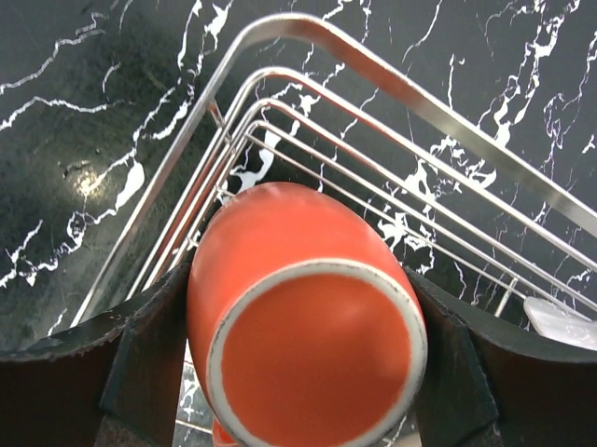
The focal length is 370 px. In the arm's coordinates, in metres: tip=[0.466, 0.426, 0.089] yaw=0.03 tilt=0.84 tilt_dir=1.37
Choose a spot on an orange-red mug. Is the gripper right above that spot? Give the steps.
Orange-red mug: pixel (308, 339)
Spot straight below the gripper: (297, 275)
Error right in the picture: about -0.011 m (measured in the arm's xy plane; from this camera angle, the point appears right of the landing spot)
Error up in the picture: about -0.005 m
Picture right, in the arm's axes = (cos(yaw), sin(yaw)) = (cos(0.03), sin(0.03)) = (1.000, 0.030)
Picture up, in the arm's axes = (-sin(yaw), cos(yaw)) = (-0.030, 1.000)
Move = error right * picture right + error up * picture up = -0.011 * (1.000, 0.030) + (-0.005) * (-0.030, 1.000) = (-0.011, -0.005) m
Target = tip + move = (0.466, 0.426) + (-0.011, -0.005) = (0.455, 0.421) m
Distance to move = sqrt((-0.011)^2 + (-0.005)^2) = 0.012 m
Lined up (within 0.02 m)? 0.012 < 0.02, so yes
